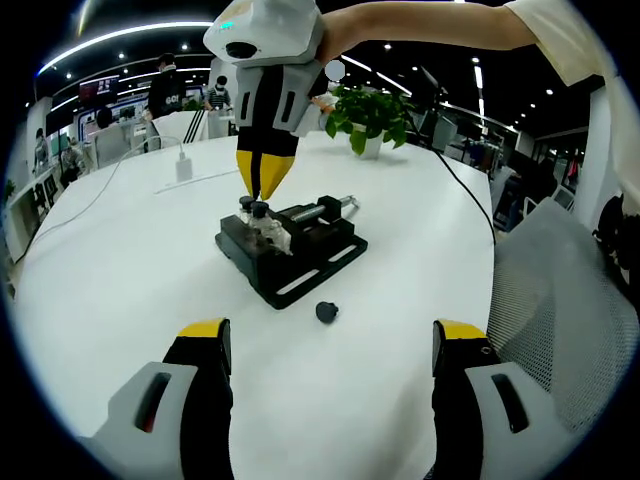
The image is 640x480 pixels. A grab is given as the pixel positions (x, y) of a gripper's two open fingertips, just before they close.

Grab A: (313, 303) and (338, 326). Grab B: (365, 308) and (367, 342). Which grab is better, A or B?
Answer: A

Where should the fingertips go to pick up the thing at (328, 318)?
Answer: [[326, 299], [326, 333]]

